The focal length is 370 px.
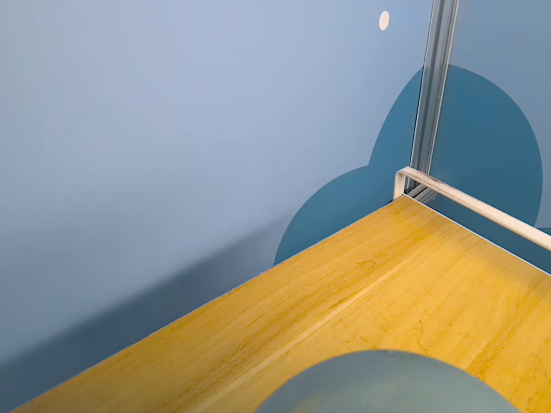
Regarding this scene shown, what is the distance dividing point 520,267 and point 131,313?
388 mm

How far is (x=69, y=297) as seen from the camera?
15.29 inches

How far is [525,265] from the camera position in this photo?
223 mm

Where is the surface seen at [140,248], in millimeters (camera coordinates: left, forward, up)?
(130, 420, -42)

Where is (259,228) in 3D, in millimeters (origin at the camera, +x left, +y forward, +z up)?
(16, 530, -30)

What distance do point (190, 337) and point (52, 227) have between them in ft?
0.642

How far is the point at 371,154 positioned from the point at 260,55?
0.964 ft

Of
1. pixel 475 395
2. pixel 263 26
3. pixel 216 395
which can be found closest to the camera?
pixel 475 395

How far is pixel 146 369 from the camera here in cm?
20.5

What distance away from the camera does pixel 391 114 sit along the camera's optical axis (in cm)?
64.2

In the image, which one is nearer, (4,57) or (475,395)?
(475,395)

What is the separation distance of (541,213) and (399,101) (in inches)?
13.23

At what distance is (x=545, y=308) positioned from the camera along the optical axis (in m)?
0.194

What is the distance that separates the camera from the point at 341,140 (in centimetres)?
57.6

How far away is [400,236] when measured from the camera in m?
0.260

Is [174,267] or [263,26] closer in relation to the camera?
[263,26]

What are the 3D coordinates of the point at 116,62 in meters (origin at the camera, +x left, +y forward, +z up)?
(0.120, 0.337, 0.107)

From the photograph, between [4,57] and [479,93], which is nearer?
[4,57]

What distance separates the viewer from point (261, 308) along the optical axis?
225mm

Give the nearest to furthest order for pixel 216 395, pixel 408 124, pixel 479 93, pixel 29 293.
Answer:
1. pixel 216 395
2. pixel 29 293
3. pixel 479 93
4. pixel 408 124

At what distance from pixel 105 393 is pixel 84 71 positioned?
229 millimetres

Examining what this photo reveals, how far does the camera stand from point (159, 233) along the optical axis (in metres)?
0.429

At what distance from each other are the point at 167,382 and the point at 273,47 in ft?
1.131
